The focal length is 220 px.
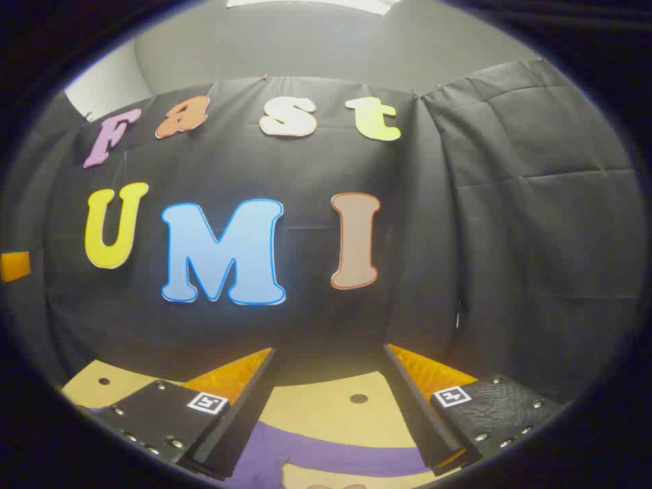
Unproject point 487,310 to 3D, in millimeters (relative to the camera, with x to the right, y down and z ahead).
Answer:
(511, 230, 520)

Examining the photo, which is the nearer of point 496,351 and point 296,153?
point 496,351

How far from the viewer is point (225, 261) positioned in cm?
62.3

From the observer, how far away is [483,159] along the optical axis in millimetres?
623

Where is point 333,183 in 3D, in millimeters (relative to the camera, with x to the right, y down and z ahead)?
(28, -243, 741)

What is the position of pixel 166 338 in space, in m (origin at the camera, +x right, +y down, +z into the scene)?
(-0.572, 0.376, 0.554)

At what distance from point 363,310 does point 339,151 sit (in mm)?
690

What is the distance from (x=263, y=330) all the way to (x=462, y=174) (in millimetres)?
999

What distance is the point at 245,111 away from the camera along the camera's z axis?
0.708 m

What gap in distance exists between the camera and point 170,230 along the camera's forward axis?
1.923 ft

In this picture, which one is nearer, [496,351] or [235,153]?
[496,351]

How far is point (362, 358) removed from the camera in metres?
0.736

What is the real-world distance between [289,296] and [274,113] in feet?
2.698

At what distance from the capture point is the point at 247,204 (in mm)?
651

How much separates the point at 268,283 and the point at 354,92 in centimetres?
116.4

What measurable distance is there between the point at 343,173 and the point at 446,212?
0.430 metres

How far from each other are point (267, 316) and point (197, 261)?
0.998ft

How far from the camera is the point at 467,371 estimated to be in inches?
19.43

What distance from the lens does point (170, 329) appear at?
22.22 inches

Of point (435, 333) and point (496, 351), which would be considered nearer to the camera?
point (496, 351)

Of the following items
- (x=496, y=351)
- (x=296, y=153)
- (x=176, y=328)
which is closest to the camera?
(x=496, y=351)

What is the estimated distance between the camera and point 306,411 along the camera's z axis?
1.249ft

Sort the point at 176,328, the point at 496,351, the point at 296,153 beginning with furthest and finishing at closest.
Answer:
the point at 296,153 → the point at 176,328 → the point at 496,351
